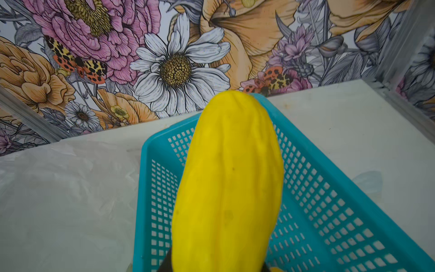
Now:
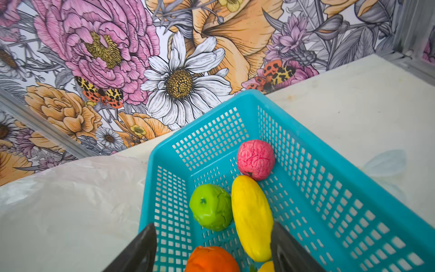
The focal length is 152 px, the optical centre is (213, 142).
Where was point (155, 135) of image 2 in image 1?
[140, 120]
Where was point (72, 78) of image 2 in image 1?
[41, 38]
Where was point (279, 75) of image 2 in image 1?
[277, 81]
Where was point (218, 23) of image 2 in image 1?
[229, 15]
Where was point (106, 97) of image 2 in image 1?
[84, 68]
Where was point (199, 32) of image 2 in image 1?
[207, 19]
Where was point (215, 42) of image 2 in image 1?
[222, 34]
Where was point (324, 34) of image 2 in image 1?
[324, 51]
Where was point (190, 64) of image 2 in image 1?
[191, 52]
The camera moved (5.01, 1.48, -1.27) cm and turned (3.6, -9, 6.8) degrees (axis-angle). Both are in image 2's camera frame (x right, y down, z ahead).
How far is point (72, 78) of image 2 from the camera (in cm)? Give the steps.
Match in image 1: (41, 38)
Lens distortion: small, but non-square pixels can throw off triangulation
Depth ≈ 51.4 cm
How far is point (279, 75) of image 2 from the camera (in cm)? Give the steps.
Match in image 1: (277, 81)
Lens distortion: small, but non-square pixels can throw off triangulation
Depth ≈ 45.6 cm
